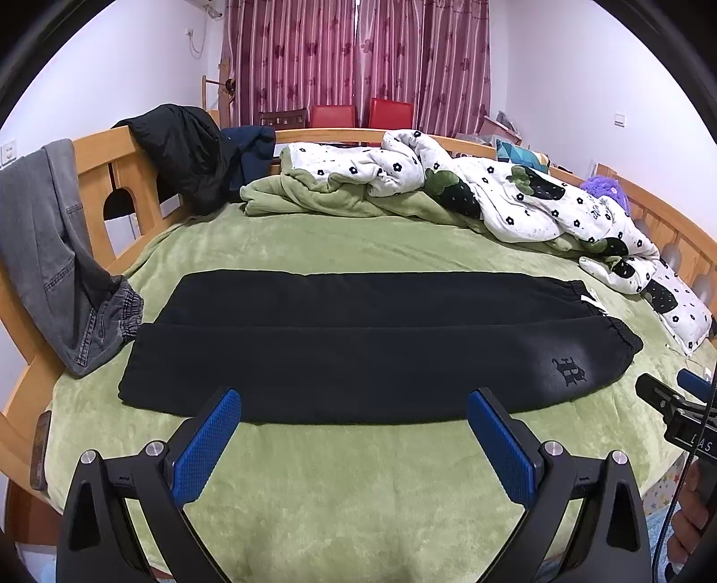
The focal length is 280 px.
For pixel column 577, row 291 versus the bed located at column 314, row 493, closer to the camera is the bed located at column 314, row 493.
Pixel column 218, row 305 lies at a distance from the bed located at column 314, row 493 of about 0.347 m.
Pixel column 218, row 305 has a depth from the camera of 0.441 m.
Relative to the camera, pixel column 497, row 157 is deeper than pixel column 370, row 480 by 0.636 m.
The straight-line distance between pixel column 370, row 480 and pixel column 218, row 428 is 0.214 m.
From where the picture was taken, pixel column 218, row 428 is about 0.089 m away.
